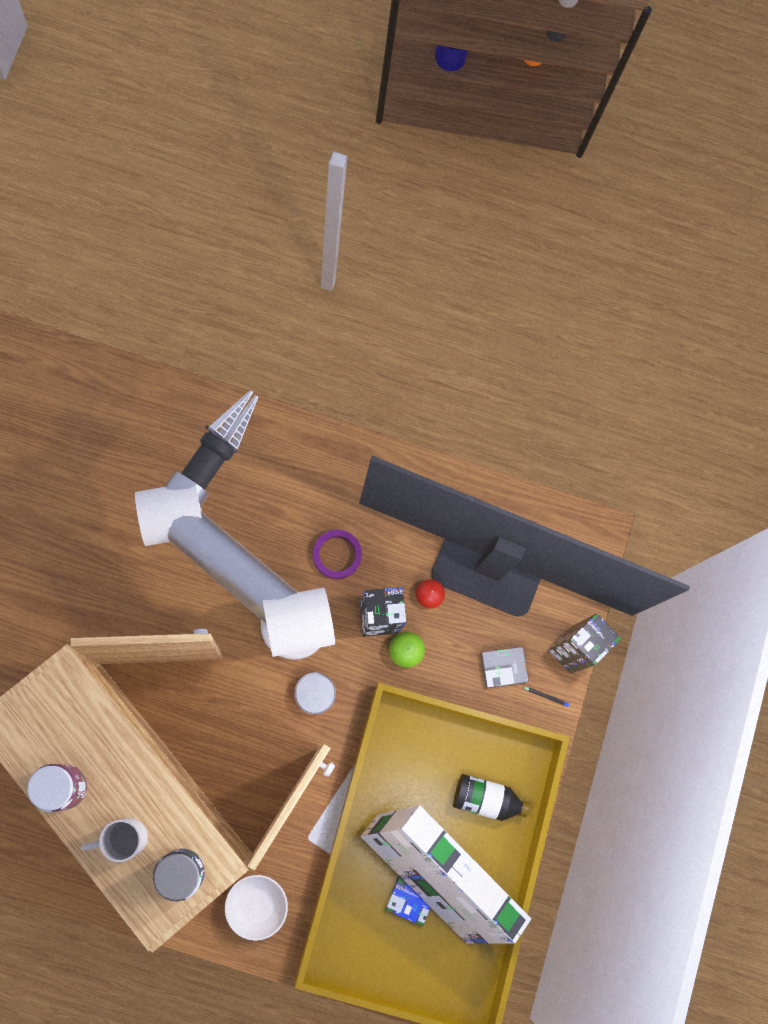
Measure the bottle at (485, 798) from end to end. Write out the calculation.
Actual size ≈ 15.2 cm
Opposite edges: (456, 790), (528, 810)
Size in the image = √((528 − 456)² + (810 − 790)²) = 75 px
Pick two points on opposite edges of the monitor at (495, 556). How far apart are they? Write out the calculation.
Actual size ≈ 60.7 cm
Opposite edges: (359, 501), (635, 614)
Size in the image = √((635 − 359)² + (614 − 501)²) = 298 px
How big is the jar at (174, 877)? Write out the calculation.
Actual size ≈ 8.4 cm
Opposite edges: (159, 893), (197, 855)
Size in the image = √((197 − 159)² + (893 − 855)²) = 54 px
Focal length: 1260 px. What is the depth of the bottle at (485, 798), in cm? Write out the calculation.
Distance from the camera = focal length × actual size ÷ size in the image = 1260 × 15.2 ÷ 75 = 255.4 cm
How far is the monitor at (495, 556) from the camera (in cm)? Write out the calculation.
Distance from the camera = focal length × actual size ÷ size in the image = 1260 × 60.7 ÷ 298 = 256.7 cm
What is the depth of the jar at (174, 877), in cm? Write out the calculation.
Distance from the camera = focal length × actual size ÷ size in the image = 1260 × 8.4 ÷ 54 = 196.0 cm
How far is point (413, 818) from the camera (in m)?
2.309
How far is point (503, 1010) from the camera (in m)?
2.411
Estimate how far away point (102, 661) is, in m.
2.503
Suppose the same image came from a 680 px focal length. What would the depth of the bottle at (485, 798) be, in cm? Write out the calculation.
Distance from the camera = focal length × actual size ÷ size in the image = 680 × 15.2 ÷ 75 = 137.8 cm
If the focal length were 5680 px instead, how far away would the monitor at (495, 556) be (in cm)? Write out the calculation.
Distance from the camera = focal length × actual size ÷ size in the image = 5680 × 60.7 ÷ 298 = 1157.0 cm
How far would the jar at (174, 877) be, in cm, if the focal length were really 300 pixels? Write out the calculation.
Distance from the camera = focal length × actual size ÷ size in the image = 300 × 8.4 ÷ 54 = 46.7 cm
